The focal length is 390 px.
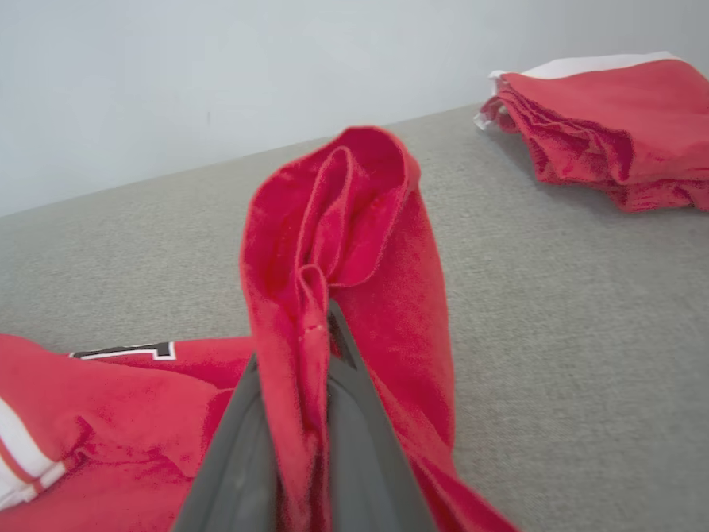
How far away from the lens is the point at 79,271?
27.9cm

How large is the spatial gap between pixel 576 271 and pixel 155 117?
56.7cm

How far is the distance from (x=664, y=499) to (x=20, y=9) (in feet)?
2.407

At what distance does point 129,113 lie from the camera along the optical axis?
54.5cm

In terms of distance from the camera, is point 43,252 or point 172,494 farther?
point 43,252

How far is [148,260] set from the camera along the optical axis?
27.2 centimetres

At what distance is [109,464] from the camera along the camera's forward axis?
0.162 metres

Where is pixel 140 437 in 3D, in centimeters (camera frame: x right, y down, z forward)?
(-9.4, 7.6, 15.8)

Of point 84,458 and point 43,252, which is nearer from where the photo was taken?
point 84,458

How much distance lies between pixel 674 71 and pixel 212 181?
37.0cm

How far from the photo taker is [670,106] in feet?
0.898

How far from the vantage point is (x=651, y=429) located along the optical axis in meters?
0.147

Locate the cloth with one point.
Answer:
[327, 248]

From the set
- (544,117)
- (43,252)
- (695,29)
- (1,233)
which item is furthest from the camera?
(695,29)

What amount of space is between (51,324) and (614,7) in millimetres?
679

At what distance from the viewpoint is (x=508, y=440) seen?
0.150 meters

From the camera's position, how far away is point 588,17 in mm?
515

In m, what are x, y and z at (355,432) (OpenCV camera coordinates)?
(0.000, 0.028, 0.065)
